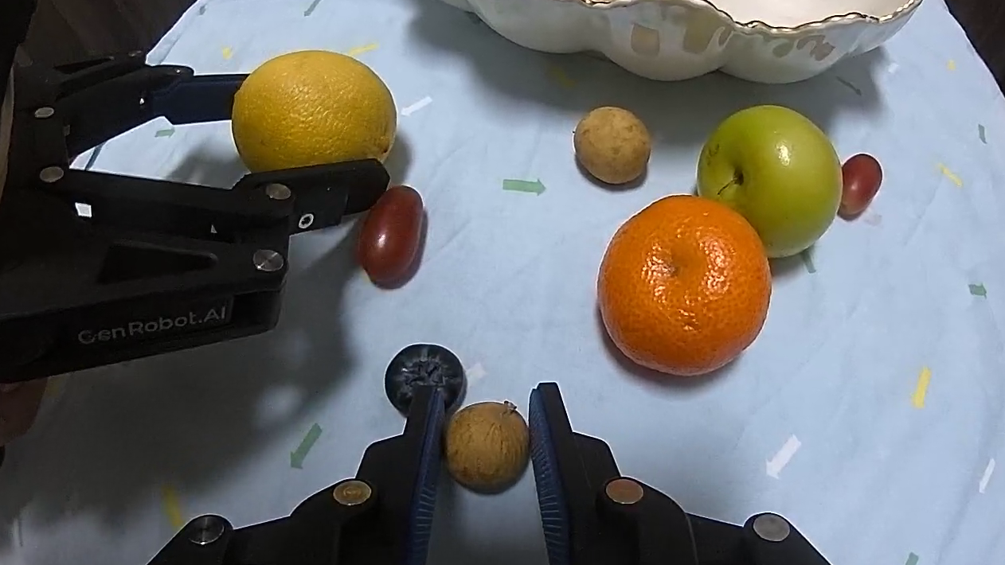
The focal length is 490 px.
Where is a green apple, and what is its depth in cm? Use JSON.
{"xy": [767, 161], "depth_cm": 11.8}
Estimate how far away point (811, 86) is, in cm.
17.8
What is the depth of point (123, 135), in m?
0.215
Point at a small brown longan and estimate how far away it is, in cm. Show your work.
Pixel: (612, 140)
Edge pixels: (574, 145), (651, 145)
Size in pixels = 651 - 574 = 77 px
Real size ≈ 2.6 cm
Distance = focal length · real size / size in pixels = 490 · 2.6 / 77 = 16.5 cm
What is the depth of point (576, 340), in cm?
14.0
